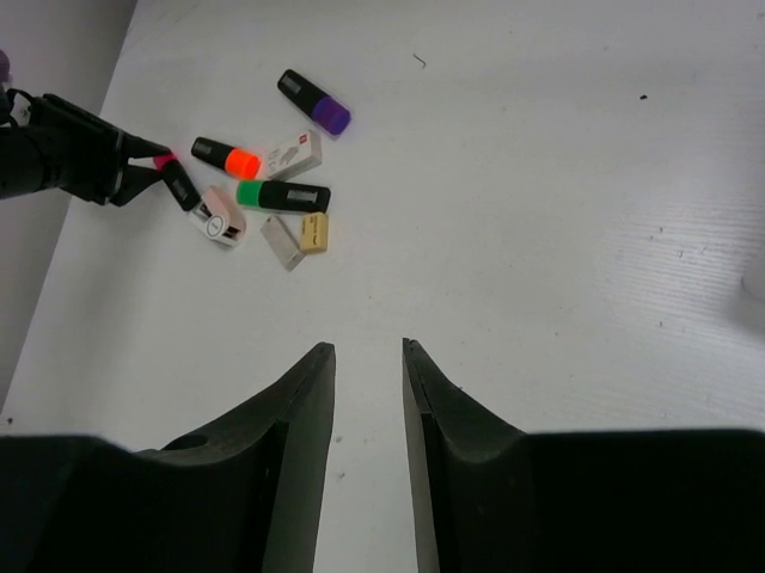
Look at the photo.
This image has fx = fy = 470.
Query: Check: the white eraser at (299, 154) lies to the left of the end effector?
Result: Yes
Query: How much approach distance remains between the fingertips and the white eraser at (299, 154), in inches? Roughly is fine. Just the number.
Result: 11
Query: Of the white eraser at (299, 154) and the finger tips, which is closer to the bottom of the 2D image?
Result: The finger tips
